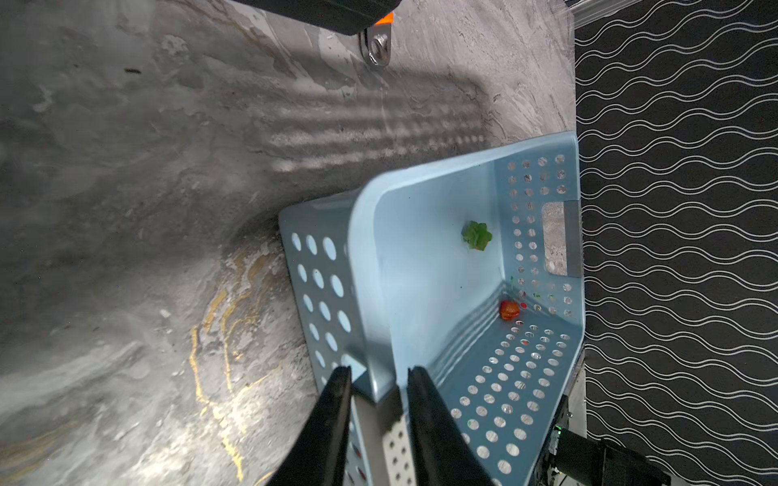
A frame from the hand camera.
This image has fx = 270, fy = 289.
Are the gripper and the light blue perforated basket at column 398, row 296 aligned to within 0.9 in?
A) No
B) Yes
A
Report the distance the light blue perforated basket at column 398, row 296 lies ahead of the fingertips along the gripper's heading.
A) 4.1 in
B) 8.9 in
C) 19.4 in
A
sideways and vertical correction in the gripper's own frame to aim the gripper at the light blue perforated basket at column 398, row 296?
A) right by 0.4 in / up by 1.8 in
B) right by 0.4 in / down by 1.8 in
B
